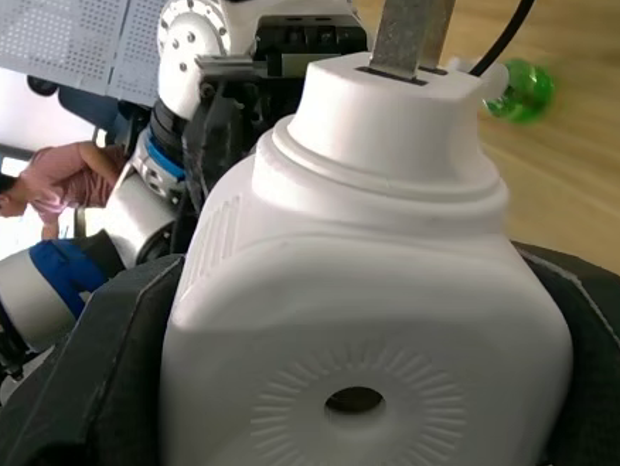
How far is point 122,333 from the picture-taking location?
0.071m

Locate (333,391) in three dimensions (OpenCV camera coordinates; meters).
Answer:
(0.003, 0.022, 0.076)

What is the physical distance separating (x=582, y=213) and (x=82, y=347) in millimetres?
379

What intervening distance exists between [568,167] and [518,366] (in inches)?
14.29

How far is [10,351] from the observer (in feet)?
1.112

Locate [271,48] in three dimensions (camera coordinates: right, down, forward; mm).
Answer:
(-13, -60, 178)

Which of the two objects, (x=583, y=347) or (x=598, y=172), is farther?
(x=598, y=172)

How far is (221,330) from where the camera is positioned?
0.227 ft

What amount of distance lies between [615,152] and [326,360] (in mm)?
360

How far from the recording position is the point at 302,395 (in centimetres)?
7.6

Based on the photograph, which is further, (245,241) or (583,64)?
(583,64)

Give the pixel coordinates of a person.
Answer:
(57, 174)

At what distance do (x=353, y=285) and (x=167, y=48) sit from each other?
279 mm

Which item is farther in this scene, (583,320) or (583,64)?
(583,64)

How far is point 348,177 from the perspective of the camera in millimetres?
70

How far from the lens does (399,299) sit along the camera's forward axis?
6.8cm

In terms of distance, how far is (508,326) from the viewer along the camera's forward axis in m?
0.070

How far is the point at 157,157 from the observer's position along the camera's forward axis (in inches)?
13.63
